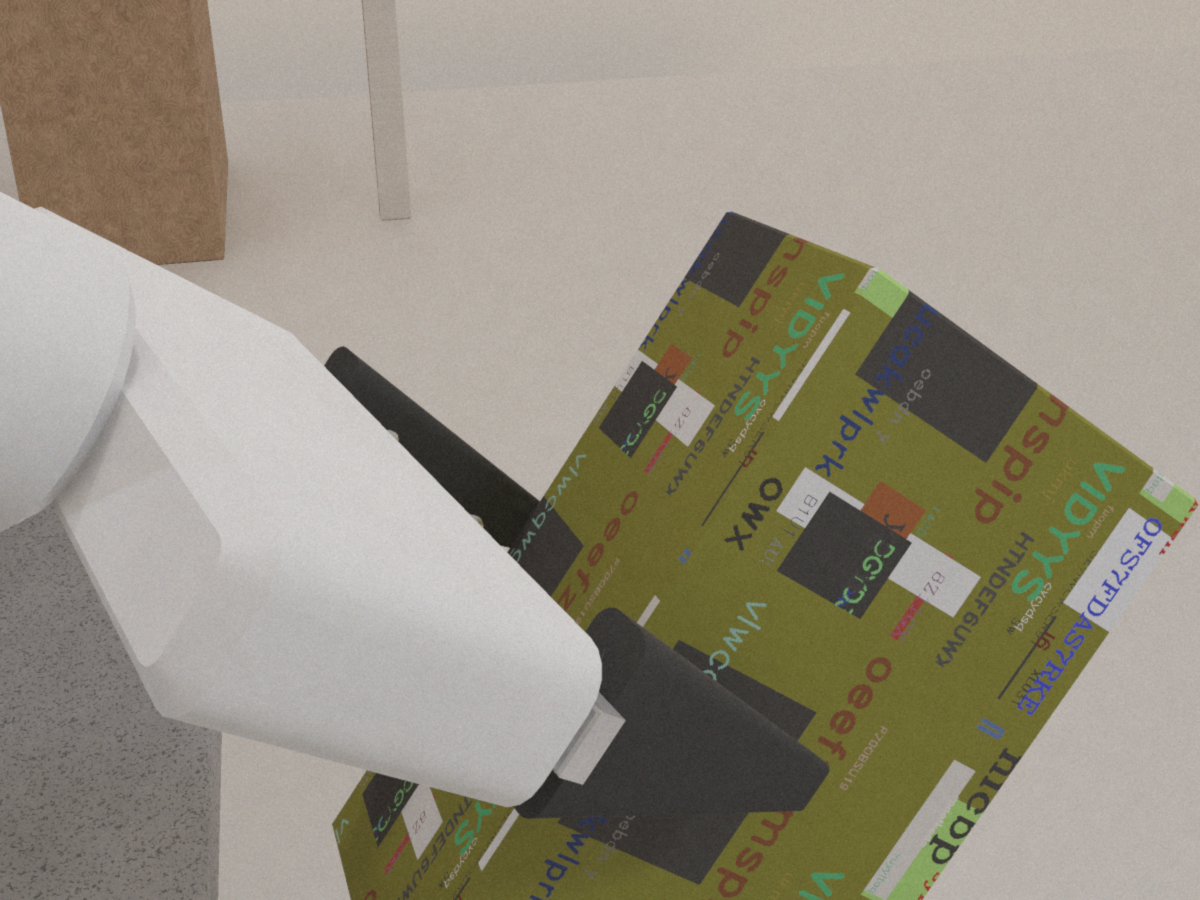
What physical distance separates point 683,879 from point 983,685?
7.3cm

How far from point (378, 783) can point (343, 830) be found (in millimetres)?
15

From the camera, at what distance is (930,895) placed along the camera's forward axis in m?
1.300

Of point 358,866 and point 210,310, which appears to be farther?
point 358,866

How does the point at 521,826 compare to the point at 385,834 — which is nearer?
the point at 521,826

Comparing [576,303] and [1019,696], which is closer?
[1019,696]

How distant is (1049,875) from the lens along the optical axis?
1321mm

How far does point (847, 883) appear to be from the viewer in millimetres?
295

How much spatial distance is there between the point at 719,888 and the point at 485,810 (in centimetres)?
5.0

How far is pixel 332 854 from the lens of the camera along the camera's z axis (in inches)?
53.50

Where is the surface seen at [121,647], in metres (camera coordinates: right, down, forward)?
(-0.206, 0.085, 0.609)

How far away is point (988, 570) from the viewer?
0.281 m

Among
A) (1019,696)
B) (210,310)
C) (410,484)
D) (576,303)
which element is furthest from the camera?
(576,303)

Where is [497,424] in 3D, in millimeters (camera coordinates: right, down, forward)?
(-161, -40, 2229)

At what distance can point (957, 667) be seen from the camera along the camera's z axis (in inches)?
11.27

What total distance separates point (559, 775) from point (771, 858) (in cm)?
10.2

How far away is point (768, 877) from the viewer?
0.288 m

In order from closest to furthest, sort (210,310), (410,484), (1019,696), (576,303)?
(410,484), (210,310), (1019,696), (576,303)

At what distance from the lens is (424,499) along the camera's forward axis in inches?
8.54

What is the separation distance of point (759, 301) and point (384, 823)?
0.139 meters

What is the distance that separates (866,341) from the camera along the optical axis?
0.843 ft

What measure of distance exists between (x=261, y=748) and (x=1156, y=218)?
2.443 metres

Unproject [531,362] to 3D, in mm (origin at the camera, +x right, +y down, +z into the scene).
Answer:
(-119, -151, 2455)
